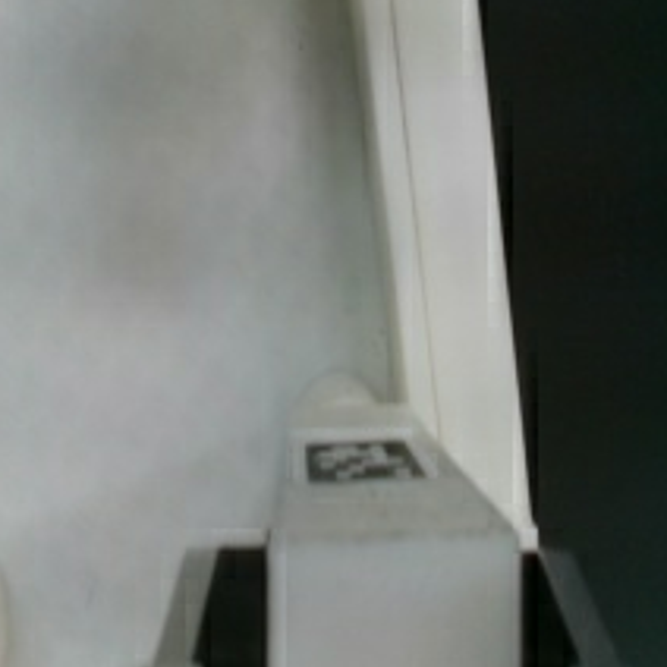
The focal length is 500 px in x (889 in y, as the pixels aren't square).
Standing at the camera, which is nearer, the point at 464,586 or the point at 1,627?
the point at 464,586

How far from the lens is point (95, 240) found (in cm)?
14.5

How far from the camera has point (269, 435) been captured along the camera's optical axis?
151 millimetres

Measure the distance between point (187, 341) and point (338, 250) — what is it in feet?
0.156

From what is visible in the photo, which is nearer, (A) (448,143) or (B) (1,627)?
(A) (448,143)

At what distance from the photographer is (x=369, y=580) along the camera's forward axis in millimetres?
61

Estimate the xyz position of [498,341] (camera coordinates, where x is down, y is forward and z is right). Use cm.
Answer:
(0.1, 12.6, 4.2)

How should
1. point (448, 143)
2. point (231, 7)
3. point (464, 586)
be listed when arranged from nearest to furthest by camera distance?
point (464, 586)
point (448, 143)
point (231, 7)

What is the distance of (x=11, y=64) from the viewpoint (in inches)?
5.55

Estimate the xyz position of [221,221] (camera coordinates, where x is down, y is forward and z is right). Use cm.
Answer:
(-1.9, 14.7, -3.3)

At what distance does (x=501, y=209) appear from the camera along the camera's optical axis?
0.499ft

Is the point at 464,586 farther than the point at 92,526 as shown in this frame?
No

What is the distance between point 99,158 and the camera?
0.473ft

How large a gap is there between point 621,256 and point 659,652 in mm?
76

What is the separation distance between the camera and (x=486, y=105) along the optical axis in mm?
123

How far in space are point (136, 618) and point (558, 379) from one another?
0.136 meters

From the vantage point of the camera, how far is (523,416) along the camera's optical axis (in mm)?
156

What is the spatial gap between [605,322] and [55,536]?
0.172 metres

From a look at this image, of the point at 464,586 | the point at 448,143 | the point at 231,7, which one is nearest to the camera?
the point at 464,586

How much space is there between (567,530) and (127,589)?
0.137 metres

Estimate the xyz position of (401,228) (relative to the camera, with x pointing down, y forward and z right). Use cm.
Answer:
(-1.5, 12.4, 1.7)

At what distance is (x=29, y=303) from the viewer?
5.71 inches
